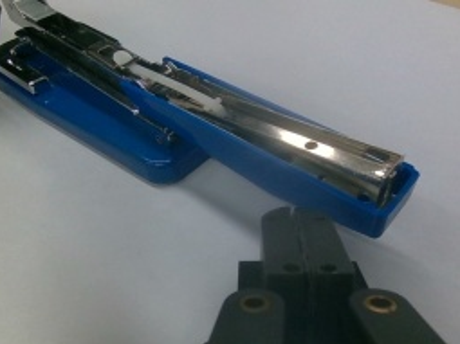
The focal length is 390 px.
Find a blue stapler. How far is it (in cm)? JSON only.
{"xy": [156, 112], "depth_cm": 15.1}
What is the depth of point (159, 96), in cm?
14.7
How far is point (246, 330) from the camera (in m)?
0.061
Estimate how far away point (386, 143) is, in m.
0.178
